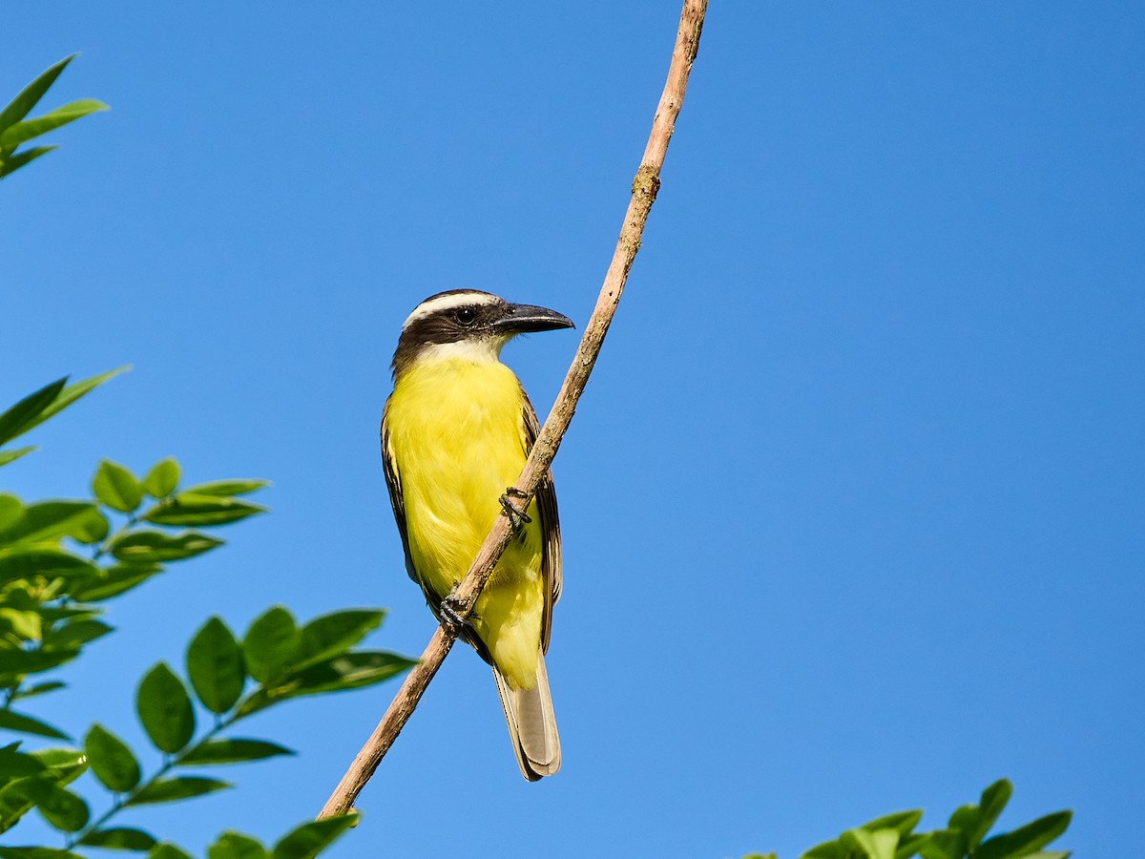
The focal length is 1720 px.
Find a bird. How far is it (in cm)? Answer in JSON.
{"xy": [470, 488], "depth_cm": 61.6}
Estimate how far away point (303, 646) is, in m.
0.309
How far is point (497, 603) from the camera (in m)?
0.650
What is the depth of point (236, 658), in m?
0.311
